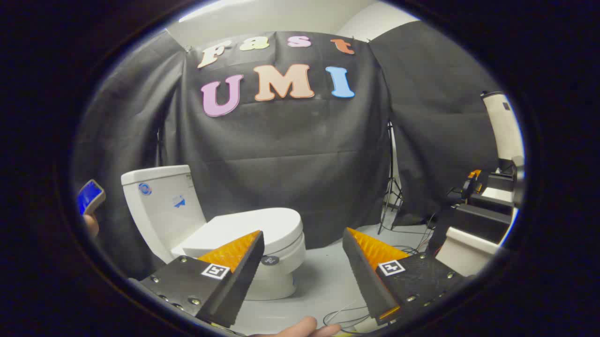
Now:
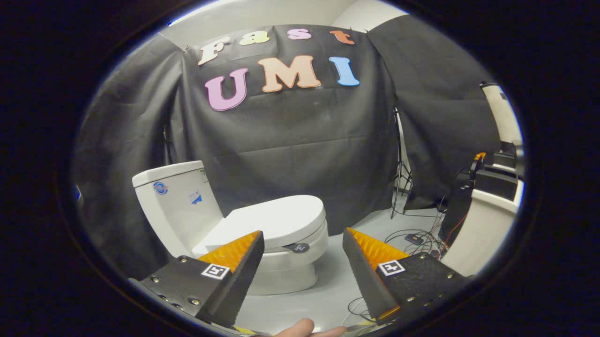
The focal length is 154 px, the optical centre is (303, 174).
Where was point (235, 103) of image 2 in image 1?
[227, 109]
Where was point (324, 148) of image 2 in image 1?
[312, 161]
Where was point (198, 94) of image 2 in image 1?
[194, 97]
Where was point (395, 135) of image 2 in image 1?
[387, 151]
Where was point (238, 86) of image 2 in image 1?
[232, 93]
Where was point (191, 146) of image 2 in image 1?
[182, 150]
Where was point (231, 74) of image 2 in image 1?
[227, 80]
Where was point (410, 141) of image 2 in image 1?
[403, 157]
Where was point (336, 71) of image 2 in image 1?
[331, 82]
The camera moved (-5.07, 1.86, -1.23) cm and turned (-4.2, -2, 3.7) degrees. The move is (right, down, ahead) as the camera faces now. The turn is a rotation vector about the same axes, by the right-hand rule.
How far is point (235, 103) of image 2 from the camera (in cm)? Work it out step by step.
Same point in image 1: (227, 109)
Lens distortion: too large to triangulate
Depth by eye ≈ 78.7 cm
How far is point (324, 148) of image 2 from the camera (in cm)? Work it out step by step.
Same point in image 1: (312, 161)
Lens distortion: small
Without the rotation = (312, 161) rotated by (4.2, 2, -3.7) degrees = (316, 149)
Shift in x = 316 - 324 = -8 px, too small to triangulate
Depth by eye ≈ 88.3 cm
